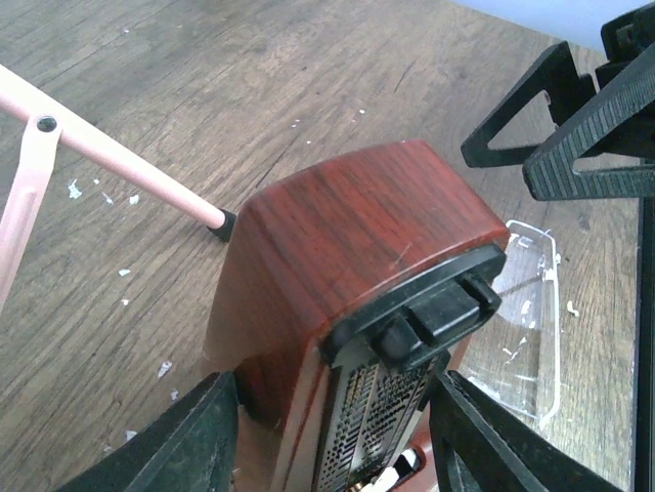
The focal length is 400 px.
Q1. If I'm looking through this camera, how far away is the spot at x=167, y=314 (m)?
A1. 0.255 metres

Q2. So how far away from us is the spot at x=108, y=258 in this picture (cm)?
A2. 27.2 centimetres

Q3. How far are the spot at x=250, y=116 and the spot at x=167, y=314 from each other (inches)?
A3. 7.9 inches

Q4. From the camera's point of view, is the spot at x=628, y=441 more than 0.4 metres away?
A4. No

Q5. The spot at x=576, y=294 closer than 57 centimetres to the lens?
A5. Yes

